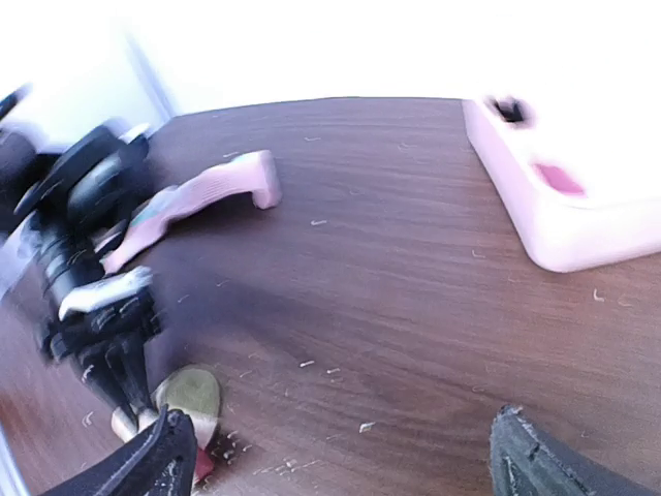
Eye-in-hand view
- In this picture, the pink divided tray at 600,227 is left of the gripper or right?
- Right, that's it.
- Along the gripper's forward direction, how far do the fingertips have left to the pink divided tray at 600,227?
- Approx. 4.6 in.
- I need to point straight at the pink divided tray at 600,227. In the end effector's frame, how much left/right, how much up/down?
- It's 7.0 in to the right and 0.8 in up in the gripper's frame.
